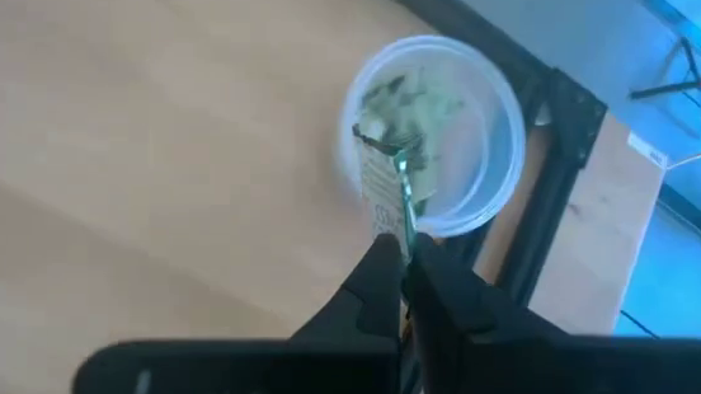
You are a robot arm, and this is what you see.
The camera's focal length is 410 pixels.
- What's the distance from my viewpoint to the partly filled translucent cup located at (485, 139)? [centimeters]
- About 25.7 centimeters.
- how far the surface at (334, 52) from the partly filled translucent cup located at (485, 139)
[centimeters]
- About 12.2 centimeters.
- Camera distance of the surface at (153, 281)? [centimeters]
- About 24.9 centimeters.
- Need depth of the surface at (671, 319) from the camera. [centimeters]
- About 142.5 centimeters.
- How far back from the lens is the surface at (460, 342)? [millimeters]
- About 58 millimeters.
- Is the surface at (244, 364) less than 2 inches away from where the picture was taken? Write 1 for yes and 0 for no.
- 1
